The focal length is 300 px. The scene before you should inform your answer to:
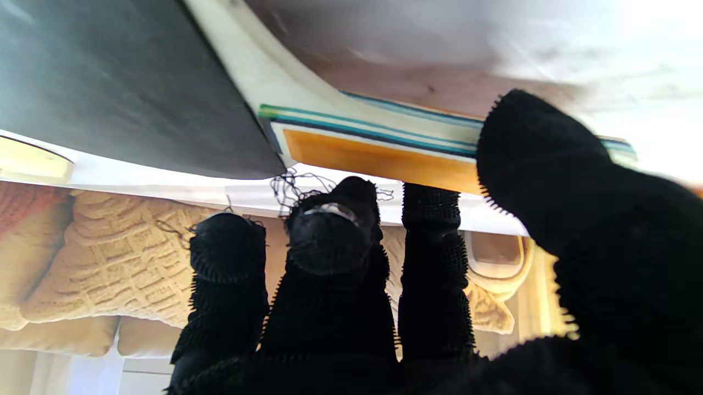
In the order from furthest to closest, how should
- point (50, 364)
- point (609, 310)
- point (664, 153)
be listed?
point (50, 364)
point (664, 153)
point (609, 310)

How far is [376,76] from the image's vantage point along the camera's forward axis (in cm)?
8.9

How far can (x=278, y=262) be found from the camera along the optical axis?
0.45 meters

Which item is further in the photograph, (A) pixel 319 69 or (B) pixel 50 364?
(B) pixel 50 364

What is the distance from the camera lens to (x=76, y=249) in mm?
416

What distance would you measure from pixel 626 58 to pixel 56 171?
0.29 m

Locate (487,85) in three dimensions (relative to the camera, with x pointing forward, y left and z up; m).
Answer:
(0.089, -0.041, 0.033)

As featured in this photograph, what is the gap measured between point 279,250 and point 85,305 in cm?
26.7

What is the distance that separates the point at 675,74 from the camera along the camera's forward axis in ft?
0.25

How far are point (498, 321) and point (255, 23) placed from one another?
0.53m

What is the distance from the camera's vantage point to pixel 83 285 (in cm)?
40.9

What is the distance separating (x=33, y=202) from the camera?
40.6 centimetres

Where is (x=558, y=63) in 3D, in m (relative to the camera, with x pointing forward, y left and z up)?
(0.077, -0.054, 0.035)

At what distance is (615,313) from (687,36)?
2.61 inches

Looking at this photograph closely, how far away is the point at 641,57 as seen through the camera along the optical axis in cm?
7.2

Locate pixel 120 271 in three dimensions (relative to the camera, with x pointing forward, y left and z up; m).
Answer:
(0.421, 0.325, -0.105)

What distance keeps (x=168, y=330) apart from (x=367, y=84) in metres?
0.47

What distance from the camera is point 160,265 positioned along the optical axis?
0.43 m

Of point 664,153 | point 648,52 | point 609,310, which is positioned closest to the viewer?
point 609,310

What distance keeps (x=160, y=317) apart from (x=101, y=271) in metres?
0.11

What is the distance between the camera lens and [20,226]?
1.295 ft

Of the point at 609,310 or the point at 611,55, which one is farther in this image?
the point at 611,55
